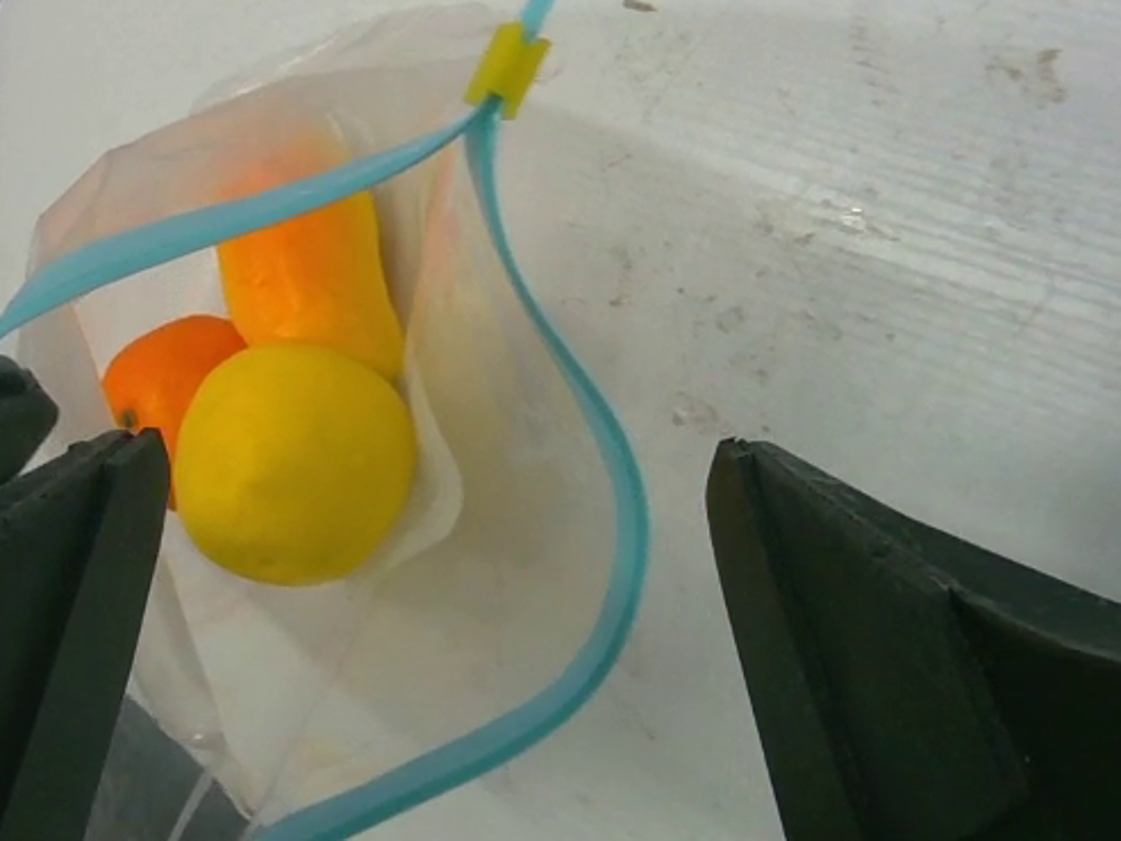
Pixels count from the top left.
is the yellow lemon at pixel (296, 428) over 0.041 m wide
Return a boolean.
True
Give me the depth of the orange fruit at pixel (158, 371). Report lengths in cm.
35.2
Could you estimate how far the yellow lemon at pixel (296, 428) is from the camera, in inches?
11.9
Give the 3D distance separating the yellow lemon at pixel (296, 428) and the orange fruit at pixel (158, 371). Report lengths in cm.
7.8
